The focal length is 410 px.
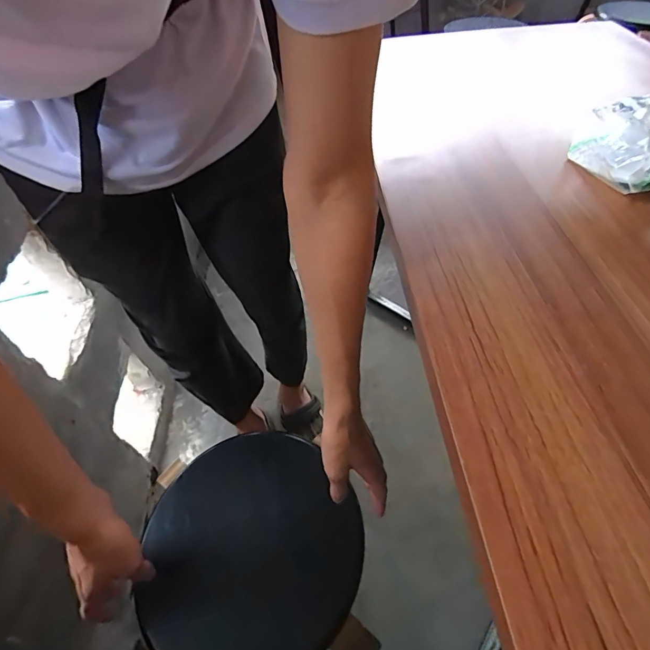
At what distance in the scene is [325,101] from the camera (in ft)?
0.83

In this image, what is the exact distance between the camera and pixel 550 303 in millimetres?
365

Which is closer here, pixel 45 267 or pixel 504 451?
pixel 504 451

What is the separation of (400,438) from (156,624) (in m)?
0.69

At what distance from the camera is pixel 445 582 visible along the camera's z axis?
2.881 ft

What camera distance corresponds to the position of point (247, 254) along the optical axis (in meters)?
0.67

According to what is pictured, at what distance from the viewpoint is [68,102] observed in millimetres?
435

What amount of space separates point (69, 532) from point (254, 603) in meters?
0.25

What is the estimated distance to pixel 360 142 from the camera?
0.29 metres

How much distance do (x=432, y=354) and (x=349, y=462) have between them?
0.668 feet

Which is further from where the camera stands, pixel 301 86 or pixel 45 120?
pixel 45 120

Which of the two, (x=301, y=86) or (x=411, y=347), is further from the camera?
(x=411, y=347)

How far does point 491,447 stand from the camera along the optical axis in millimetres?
296

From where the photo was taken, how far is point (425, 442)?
1060 millimetres

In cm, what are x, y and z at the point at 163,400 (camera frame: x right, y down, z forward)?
(-44.5, 20.2, 119.2)

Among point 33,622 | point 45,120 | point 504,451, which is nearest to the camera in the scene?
point 504,451

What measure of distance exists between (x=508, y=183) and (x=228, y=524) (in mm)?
581

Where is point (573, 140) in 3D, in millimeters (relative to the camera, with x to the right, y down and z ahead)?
(331, -247, 502)

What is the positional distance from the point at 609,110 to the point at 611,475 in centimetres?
42.3

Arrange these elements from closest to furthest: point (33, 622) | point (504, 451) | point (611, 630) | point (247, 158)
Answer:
point (611, 630) → point (504, 451) → point (247, 158) → point (33, 622)

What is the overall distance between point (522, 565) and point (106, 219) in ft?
1.78

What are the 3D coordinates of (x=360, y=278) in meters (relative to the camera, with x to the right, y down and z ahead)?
(0.034, -0.044, 0.370)

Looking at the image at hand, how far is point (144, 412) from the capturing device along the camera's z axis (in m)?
1.24
